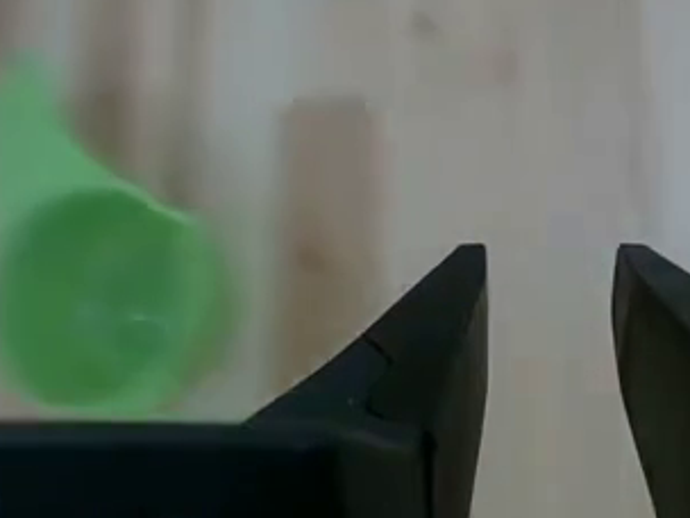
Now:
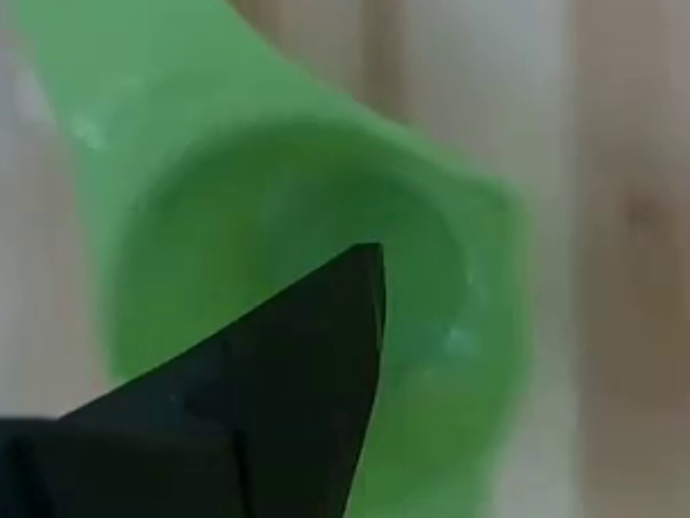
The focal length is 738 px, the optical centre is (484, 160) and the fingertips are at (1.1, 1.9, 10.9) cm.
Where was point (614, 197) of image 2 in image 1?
[293, 248]
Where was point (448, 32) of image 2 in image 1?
[215, 167]
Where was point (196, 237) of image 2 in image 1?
[43, 268]
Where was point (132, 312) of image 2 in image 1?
[3, 324]
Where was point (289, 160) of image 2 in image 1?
[104, 228]
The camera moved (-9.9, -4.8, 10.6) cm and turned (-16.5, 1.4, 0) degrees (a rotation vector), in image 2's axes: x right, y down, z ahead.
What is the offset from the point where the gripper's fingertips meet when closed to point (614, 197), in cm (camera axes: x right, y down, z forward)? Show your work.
Same point in image 1: (293, 248)
Lens distortion: small
Without the rotation = (293, 248) rotated by (16.5, -1.4, 0) degrees = (272, 34)
Shift in x = 272 - 614 = -342 px
Pixels from centre = 272 - 484 = -212 px
Depth = (focal length * move right - pixels from centre * move ahead) / shift = (738 * (-9.9) - (-212) * 10.6) / (-342) = (-7306.2 - (-2247.2)) / (-342) = -5059 / (-342) = 14.8 cm
Right of the camera = (x - centre x) * depth / focal length = (614 - 484) * 14.8 / 738 = 2.6 cm
Down from the camera = (y - centre y) * depth / focal length = (197 - 160) * 14.8 / 738 = 0.7 cm
From the fingertips = (right, down, depth) - fingertips = (2.6, 0.7, 14.8) - (1.1, 1.9, 10.9) = (1.5, -1.2, 3.9) cm
Would the fingertips close on that exact spot? no
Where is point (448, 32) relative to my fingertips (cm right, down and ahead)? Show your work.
Same point in image 1: (215, 167)
Lens distortion: small
Without the rotation = (215, 167) rotated by (16.5, -1.4, 0) degrees = (183, -52)
Shift in x = 183 - 448 = -265 px
Pixels from centre = 183 - 484 = -301 px
Depth = (focal length * move right - pixels from centre * move ahead) / shift = (738 * (-9.9) - (-301) * 10.6) / (-265) = (-7306.2 - (-3190.6)) / (-265) = -4115.6 / (-265) = 15.5 cm
Right of the camera = (x - centre x) * depth / focal length = (448 - 484) * 15.5 / 738 = -0.8 cm
Down from the camera = (y - centre y) * depth / focal length = (32 - 160) * 15.5 / 738 = -2.7 cm
From the fingertips = (right, down, depth) - fingertips = (-0.8, -2.7, 15.5) - (1.1, 1.9, 10.9) = (-1.9, -4.6, 4.6) cm
Would the fingertips close on that exact spot? no
